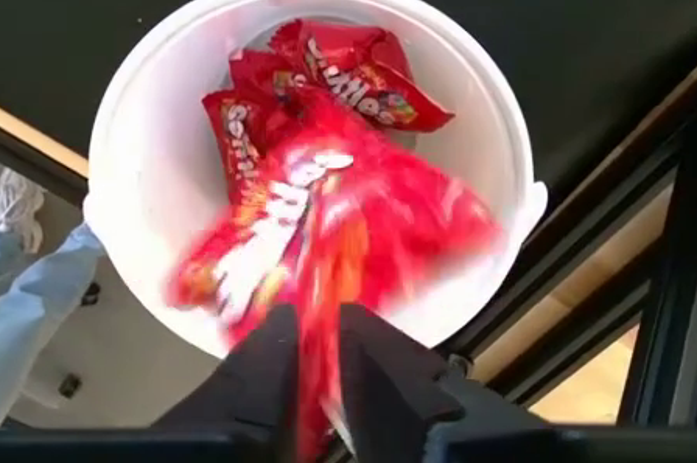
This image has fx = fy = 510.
jaw tip to the white basket at pixel (142, 83) distance (centimeters):
10.5
